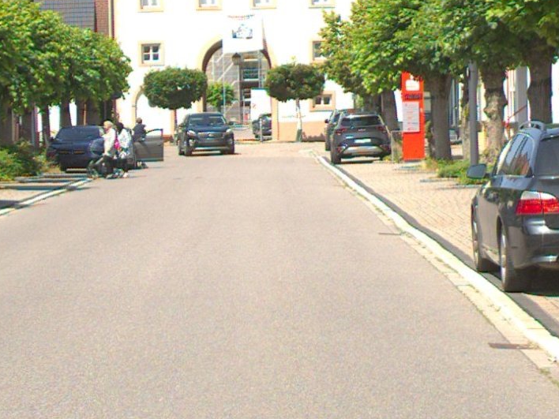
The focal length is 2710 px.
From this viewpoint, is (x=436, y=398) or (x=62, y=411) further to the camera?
(x=436, y=398)

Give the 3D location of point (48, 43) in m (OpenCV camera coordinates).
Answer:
(-5.90, -4.22, 69.01)

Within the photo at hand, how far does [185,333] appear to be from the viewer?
20.1 meters

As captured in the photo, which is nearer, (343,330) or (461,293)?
(343,330)

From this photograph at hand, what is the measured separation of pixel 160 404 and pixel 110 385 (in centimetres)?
113

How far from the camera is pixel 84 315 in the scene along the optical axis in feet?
72.3

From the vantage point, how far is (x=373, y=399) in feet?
51.0

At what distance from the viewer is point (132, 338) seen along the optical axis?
1954cm

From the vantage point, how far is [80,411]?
47.7 ft

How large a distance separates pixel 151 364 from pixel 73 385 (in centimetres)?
141

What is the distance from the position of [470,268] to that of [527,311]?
6.06m

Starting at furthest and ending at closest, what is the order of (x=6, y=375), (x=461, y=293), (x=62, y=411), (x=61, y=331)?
(x=461, y=293)
(x=61, y=331)
(x=6, y=375)
(x=62, y=411)

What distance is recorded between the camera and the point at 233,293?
24.0 meters

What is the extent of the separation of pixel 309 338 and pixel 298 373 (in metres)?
2.66

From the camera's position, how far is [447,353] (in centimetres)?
1877

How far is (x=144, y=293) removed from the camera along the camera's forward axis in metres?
24.1

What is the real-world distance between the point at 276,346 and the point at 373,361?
3.87ft

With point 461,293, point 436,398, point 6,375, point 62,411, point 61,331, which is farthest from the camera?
point 461,293

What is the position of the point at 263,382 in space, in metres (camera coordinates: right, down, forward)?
(-0.10, 1.04, 16.45)

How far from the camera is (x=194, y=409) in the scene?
48.7 ft

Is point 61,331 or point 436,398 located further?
point 61,331

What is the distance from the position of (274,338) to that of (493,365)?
228 cm

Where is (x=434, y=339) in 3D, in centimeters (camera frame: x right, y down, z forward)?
(114, 95, 2004)
